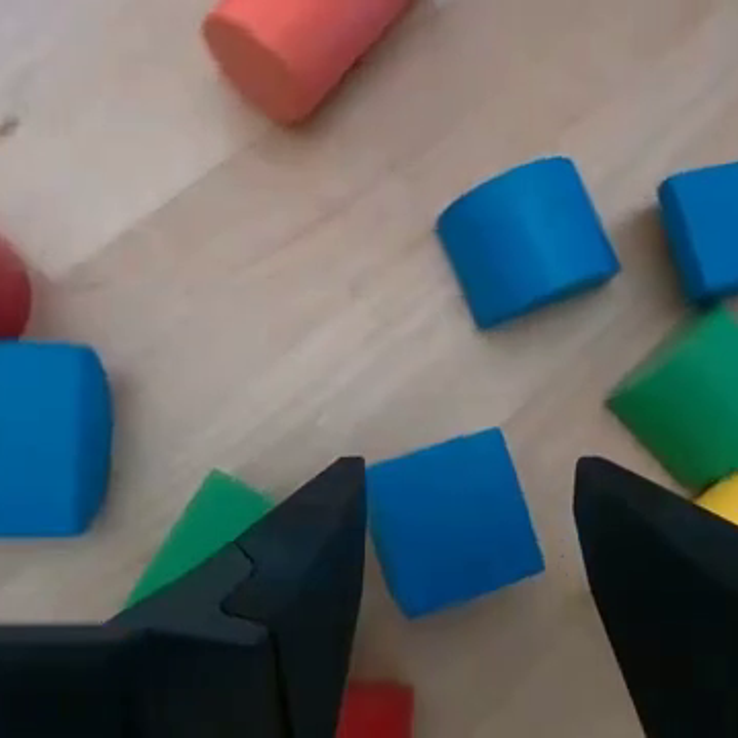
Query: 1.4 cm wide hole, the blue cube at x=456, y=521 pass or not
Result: Nope.
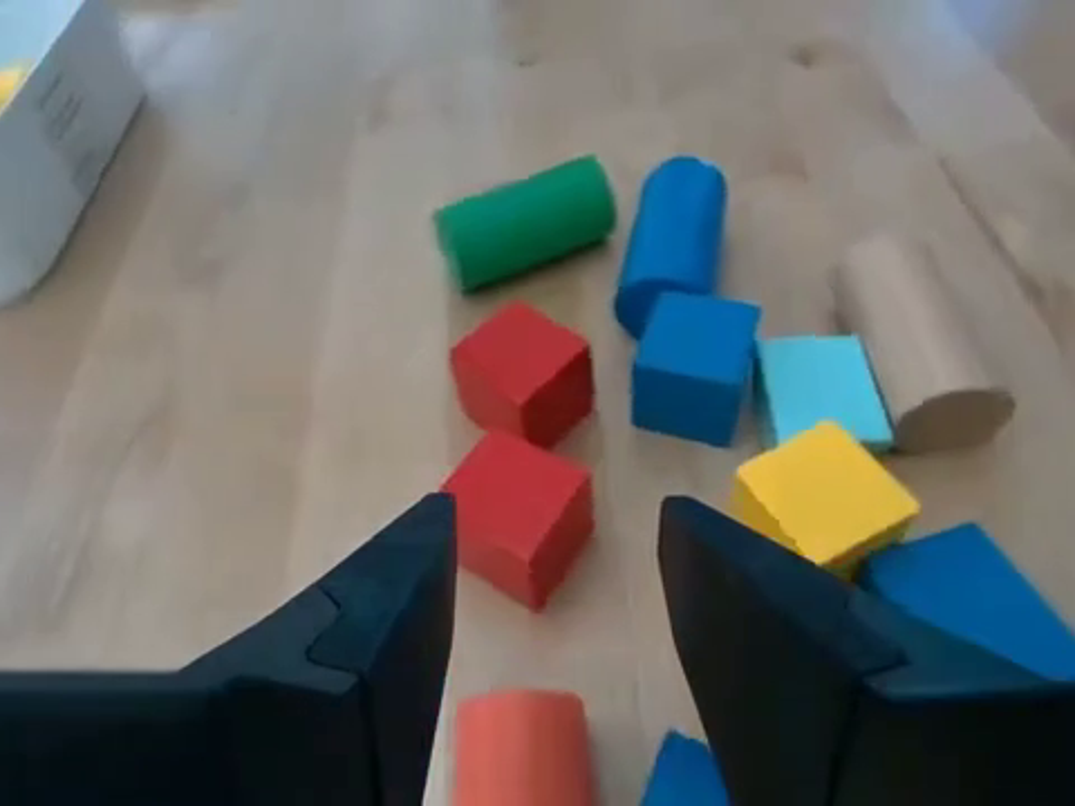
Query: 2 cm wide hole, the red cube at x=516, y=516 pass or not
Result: Nope.
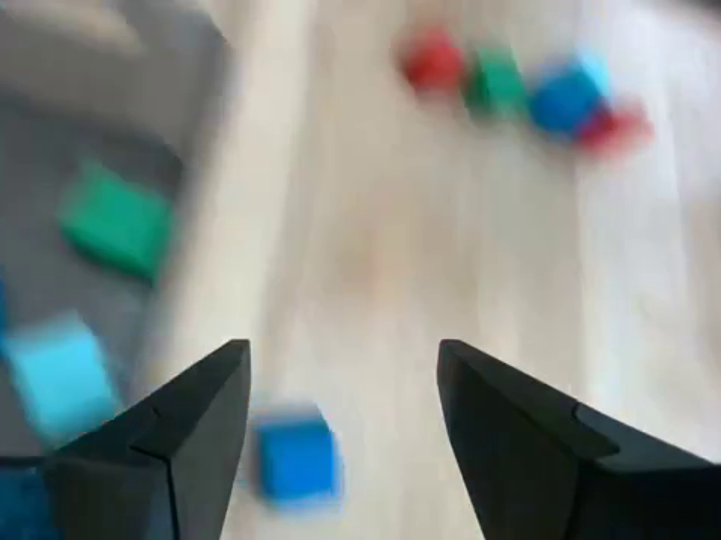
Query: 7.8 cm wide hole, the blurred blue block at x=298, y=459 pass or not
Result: Yep.
